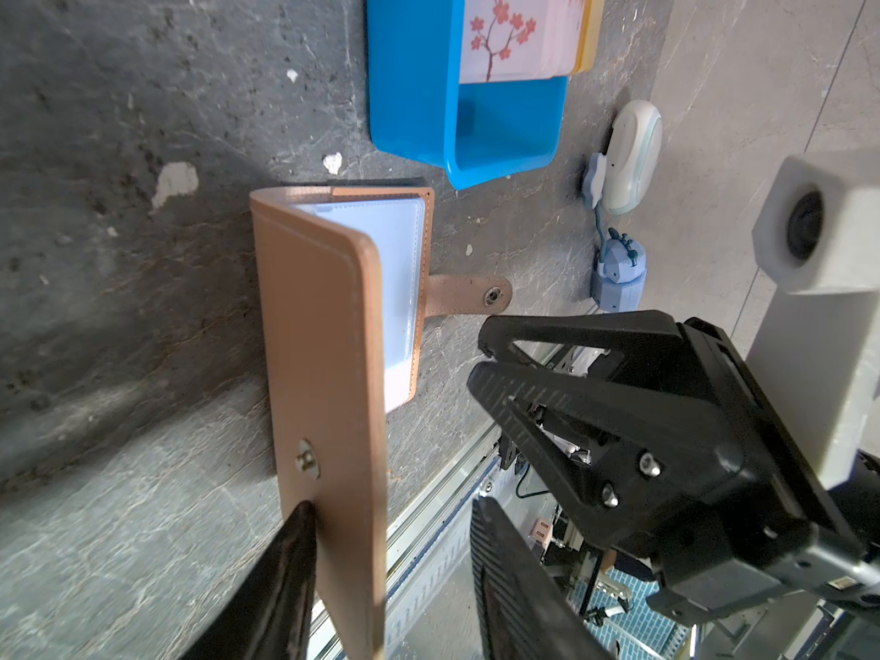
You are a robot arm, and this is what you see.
1. wrist cam says up or down from the gripper axis for the small blue plastic tray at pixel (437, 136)?
up
2. is the small blue plastic tray on the gripper's right side
yep
3. How far must I push the gripper forward so the fingertips line up with the small blue plastic tray in inches? Just the number.
2.2
